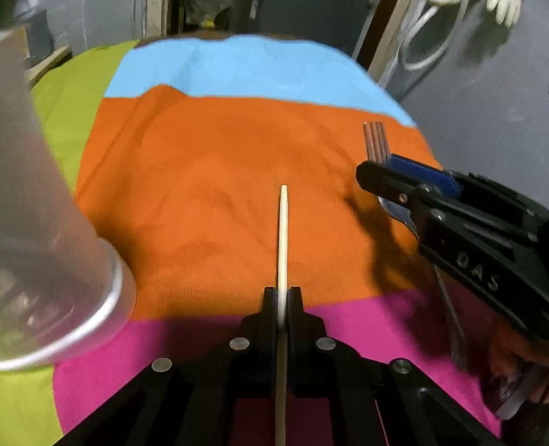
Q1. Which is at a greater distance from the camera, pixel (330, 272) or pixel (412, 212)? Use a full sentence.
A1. Of pixel (330, 272) and pixel (412, 212), the one with the larger depth is pixel (330, 272).

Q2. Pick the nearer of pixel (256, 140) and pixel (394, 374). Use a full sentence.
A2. Between pixel (256, 140) and pixel (394, 374), the one closer to the camera is pixel (394, 374).

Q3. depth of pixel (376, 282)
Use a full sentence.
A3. The distance from the camera to pixel (376, 282) is 148 millimeters.

